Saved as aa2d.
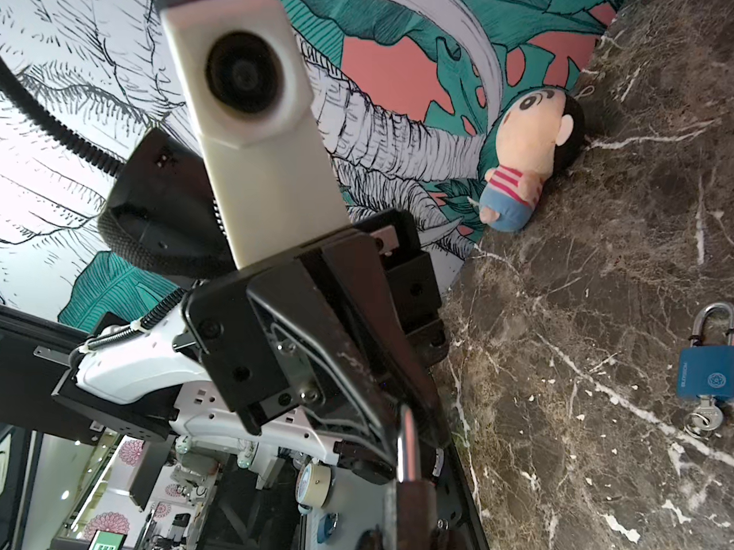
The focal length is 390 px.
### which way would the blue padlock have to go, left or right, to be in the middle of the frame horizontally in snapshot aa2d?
Left.

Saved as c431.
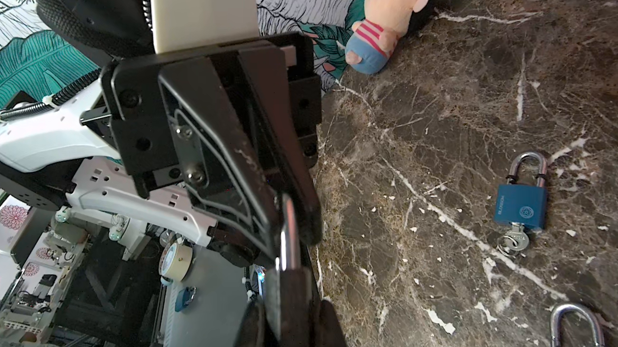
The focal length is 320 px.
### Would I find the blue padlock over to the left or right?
Right.

